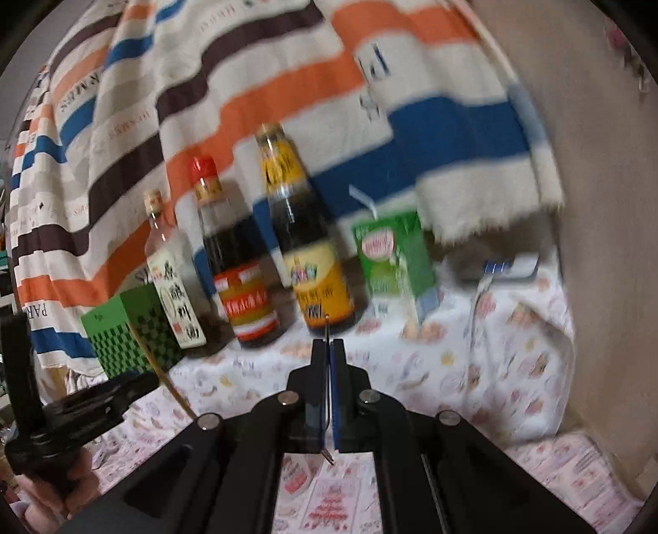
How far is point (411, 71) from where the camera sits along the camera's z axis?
0.16m

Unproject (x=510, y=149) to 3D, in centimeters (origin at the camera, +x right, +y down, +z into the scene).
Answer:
(17.0, -11.4, 17.9)

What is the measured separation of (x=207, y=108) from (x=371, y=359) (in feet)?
1.32

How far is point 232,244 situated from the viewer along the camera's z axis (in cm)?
29.3

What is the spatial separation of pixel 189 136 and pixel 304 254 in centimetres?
26.0

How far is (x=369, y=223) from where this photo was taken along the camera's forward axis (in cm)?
25.4

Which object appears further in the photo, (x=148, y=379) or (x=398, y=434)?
(x=148, y=379)

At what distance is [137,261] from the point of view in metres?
0.39

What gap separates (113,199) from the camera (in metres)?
0.32

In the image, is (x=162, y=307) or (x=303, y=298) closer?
(x=303, y=298)

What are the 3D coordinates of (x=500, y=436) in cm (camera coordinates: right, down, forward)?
(20.9, 20.0, 20.7)

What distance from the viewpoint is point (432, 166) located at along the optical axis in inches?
7.00

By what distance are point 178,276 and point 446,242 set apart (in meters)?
0.32

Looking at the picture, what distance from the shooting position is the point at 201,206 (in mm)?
290

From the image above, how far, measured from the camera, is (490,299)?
0.731ft

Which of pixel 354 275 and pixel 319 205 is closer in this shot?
pixel 319 205

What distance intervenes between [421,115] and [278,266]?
0.762 ft
